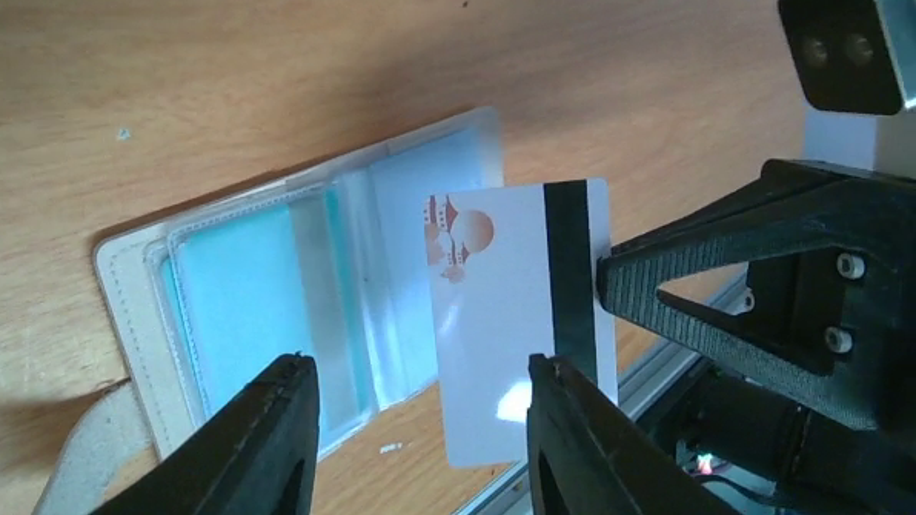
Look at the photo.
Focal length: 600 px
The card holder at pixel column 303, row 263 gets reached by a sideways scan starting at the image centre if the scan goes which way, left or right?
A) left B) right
A
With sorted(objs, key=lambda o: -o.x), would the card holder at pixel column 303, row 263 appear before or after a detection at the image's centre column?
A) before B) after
B
